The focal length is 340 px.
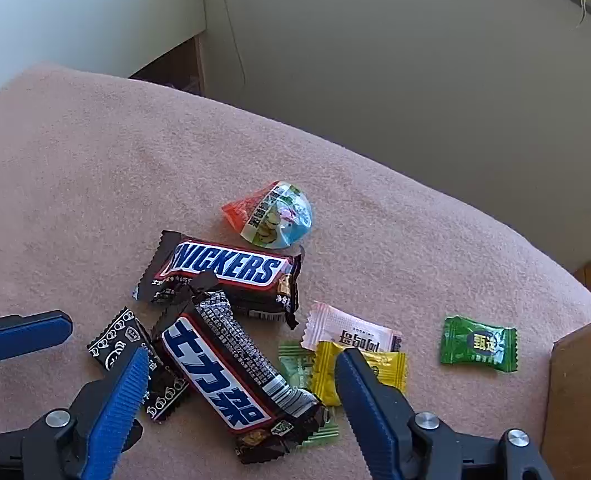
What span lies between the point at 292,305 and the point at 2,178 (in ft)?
0.768

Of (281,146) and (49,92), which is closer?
(281,146)

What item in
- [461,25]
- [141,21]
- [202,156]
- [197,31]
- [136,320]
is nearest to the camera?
[136,320]

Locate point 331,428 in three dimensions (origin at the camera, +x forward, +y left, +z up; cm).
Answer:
(12.9, -1.8, -7.9)

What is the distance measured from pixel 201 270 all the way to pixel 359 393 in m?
0.084

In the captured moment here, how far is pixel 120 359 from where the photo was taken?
9.1cm

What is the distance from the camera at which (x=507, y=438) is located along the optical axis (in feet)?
0.217

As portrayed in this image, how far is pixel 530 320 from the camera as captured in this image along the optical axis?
0.165 m

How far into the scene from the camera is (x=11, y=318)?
105mm

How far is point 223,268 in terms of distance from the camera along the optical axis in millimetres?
144

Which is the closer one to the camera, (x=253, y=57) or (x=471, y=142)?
(x=471, y=142)

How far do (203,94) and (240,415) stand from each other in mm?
776

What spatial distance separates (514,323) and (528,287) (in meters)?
0.031

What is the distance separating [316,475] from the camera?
0.118 metres

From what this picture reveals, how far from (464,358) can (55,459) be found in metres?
0.167

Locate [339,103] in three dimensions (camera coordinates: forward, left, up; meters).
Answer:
(0.613, -0.090, 0.258)

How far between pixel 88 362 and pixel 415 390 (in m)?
0.154

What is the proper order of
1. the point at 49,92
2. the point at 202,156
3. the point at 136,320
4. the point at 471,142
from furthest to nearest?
the point at 471,142 → the point at 49,92 → the point at 202,156 → the point at 136,320

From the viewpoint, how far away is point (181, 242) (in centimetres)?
15.3

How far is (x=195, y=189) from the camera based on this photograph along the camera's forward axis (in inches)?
7.52

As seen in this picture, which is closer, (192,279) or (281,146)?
(192,279)

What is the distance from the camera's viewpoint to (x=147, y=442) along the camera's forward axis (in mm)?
116

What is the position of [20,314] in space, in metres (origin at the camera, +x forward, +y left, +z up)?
(0.136, 0.145, -0.038)
